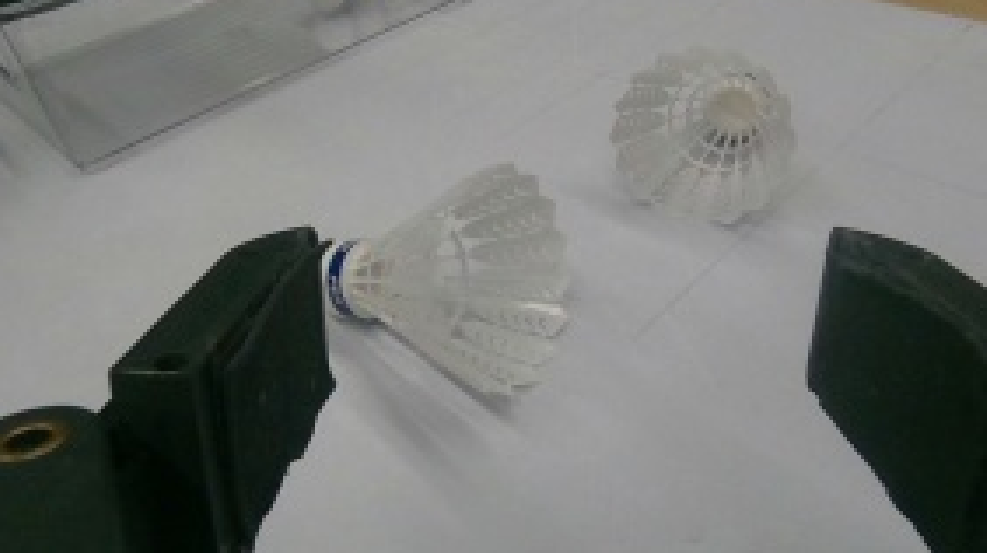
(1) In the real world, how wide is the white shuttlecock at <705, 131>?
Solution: 0.06m
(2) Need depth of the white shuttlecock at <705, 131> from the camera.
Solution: 0.26m
